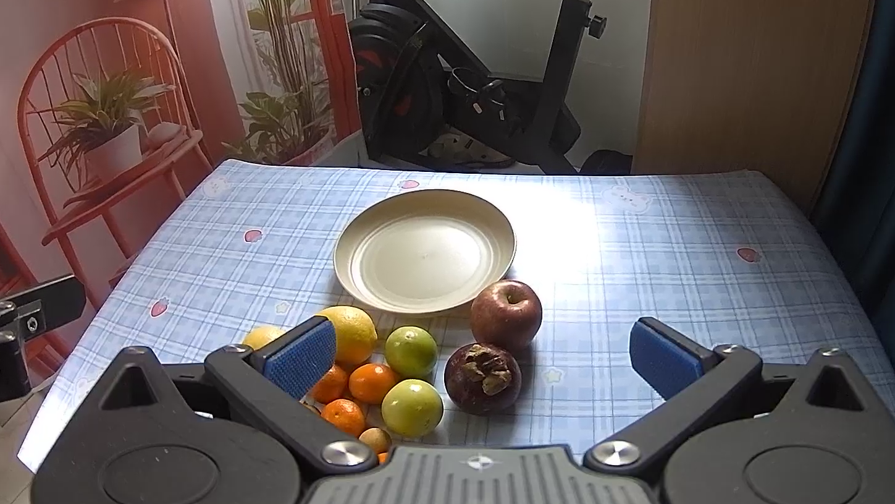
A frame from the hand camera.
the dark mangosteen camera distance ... 31.1 centimetres
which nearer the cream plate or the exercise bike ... The cream plate
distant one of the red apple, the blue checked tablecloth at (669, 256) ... The blue checked tablecloth
